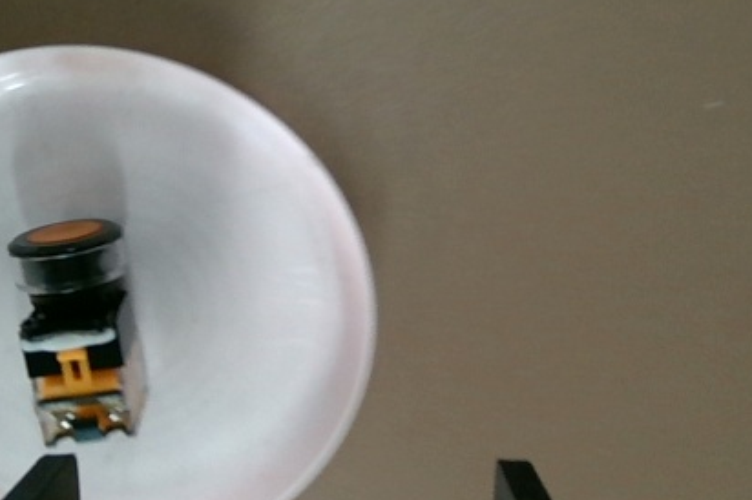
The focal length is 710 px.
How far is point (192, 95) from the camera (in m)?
0.224
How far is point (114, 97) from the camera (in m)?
0.224
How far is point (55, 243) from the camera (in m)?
0.211
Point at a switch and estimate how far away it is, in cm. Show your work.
Location: (77, 325)
Opposite edges: (21, 339), (133, 321)
Span in the image = √((133 - 21)² + (339 - 321)²) = 113 px
Real span ≈ 3.4 cm
Distance = focal length · real span / span in the image = 710 · 3.4 / 113 = 21.4 cm
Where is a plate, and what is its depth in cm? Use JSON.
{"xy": [238, 325], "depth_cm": 25.2}
